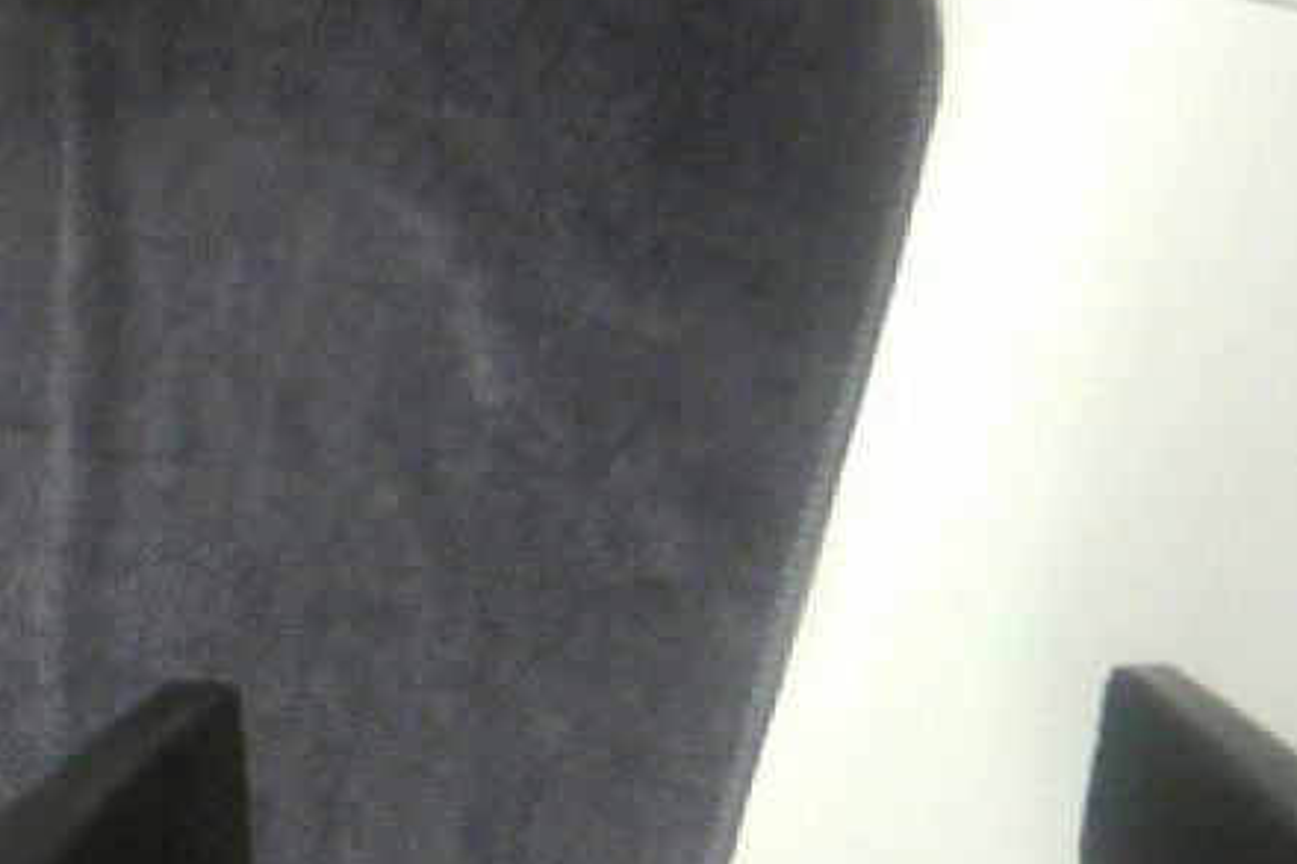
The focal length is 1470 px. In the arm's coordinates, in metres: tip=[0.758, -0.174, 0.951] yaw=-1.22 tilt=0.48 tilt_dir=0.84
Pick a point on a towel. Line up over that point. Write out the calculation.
Towel: pixel (308, 393)
Where the gripper would land: (864, 582)
Offset right in the image: about -0.142 m
Offset up in the image: about 0.045 m
Image right, in the arm's axes = (cos(yaw), sin(yaw)) = (cos(-1.22), sin(-1.22)) = (0.344, -0.939)
Image up, in the arm's axes = (-sin(yaw), cos(yaw)) = (0.939, 0.344)
Move = offset right * image right + offset up * image up = -0.142 * (0.344, -0.939) + 0.045 * (0.939, 0.344) = (-0.007, 0.149) m
Target = tip + move = (0.758, -0.174) + (-0.007, 0.149) = (0.751, -0.025) m
Length of the move = sqrt((-0.007)^2 + 0.149^2) = 0.149 m
Lined up already (within 0.02 m)? 0.149 >= 0.02, so no
